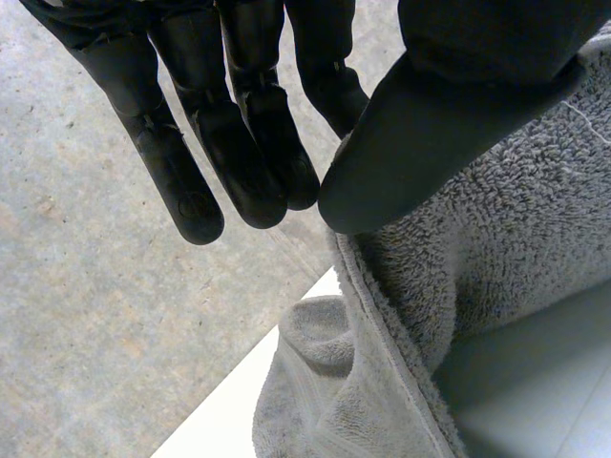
Need the closer of the spot at column 315, row 277 and the spot at column 99, row 361 to the camera. Tell me briefly.
Answer: The spot at column 99, row 361 is closer to the camera.
Is it the spot at column 197, row 364 or the spot at column 385, row 63 that's closer to the camera? Tell me briefly.
Answer: The spot at column 197, row 364, it seems.
So how far away from us is the spot at column 14, row 244 in this picture? A rough figure will do. Tell me briefly.
Answer: Approximately 577 millimeters.
What depth would a depth sensor at the camera report for the spot at column 234, row 281? A rough figure will do. Tell me briefly.
Answer: 678 millimeters.
